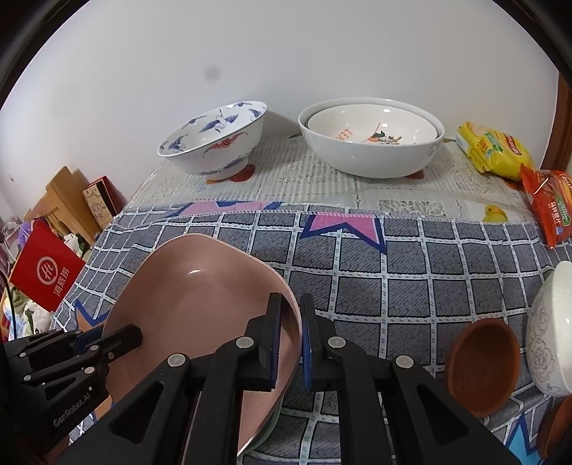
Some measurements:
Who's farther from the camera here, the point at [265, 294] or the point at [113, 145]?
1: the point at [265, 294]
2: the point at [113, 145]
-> 2
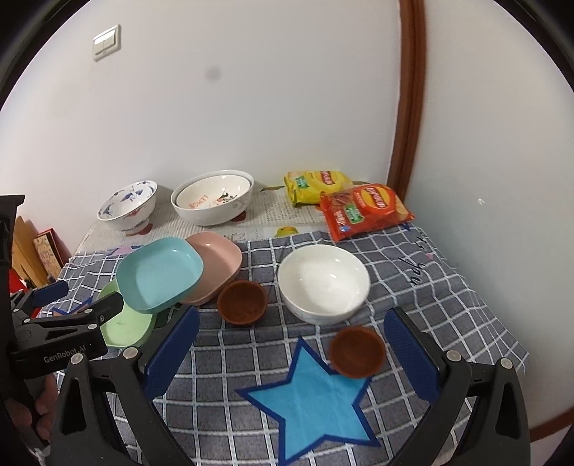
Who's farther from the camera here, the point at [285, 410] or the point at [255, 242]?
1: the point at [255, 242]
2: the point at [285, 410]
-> 1
